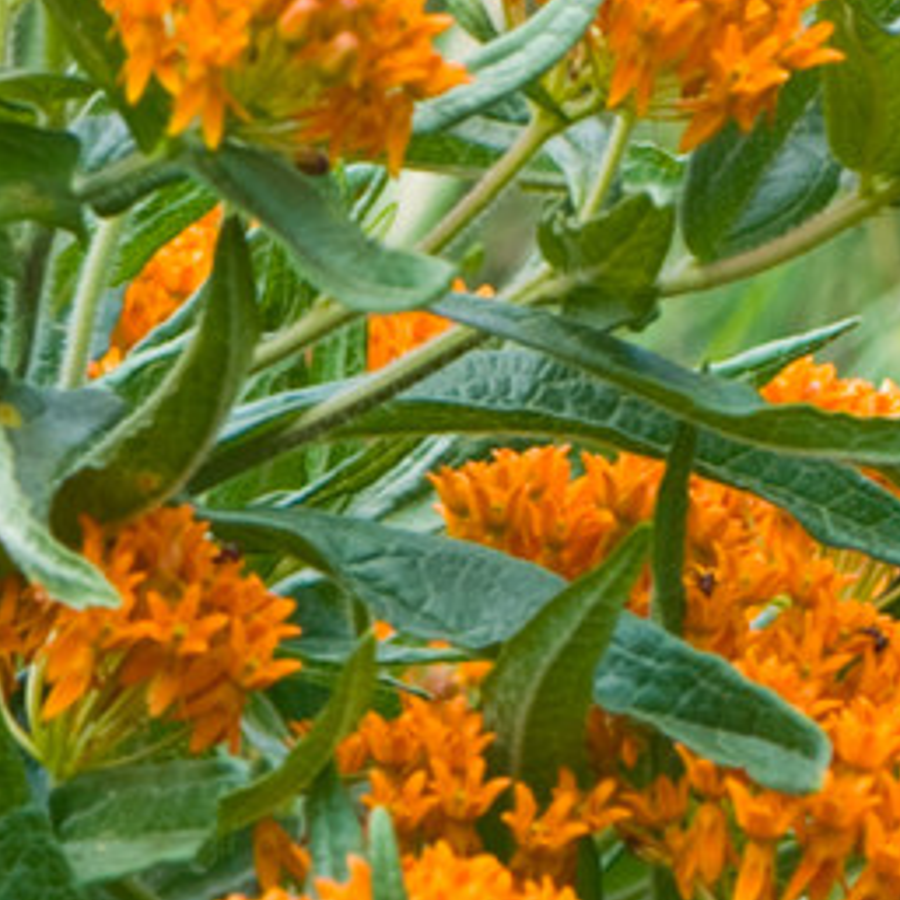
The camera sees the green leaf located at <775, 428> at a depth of 46.3 cm.
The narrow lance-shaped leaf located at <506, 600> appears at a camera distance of 47.2 cm.
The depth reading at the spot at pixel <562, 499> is 50.4 cm.
